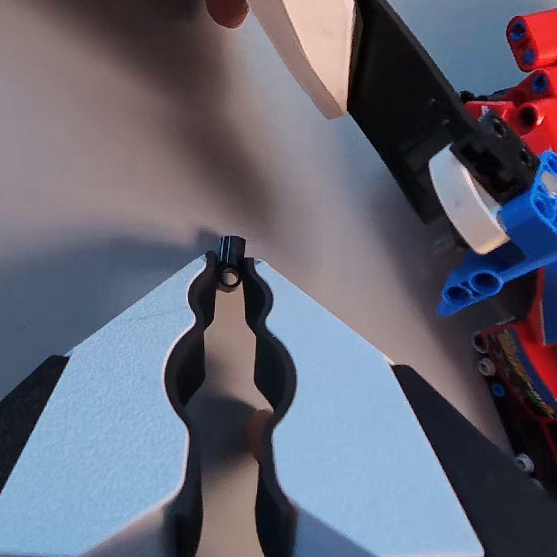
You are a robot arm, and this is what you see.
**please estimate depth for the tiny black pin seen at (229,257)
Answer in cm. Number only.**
14.9

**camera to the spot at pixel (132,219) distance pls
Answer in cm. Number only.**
15.4

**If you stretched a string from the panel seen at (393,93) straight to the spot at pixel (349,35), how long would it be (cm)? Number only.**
1.7

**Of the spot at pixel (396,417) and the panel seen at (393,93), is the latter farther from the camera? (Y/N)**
Y.

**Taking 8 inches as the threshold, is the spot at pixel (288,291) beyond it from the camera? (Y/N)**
N.

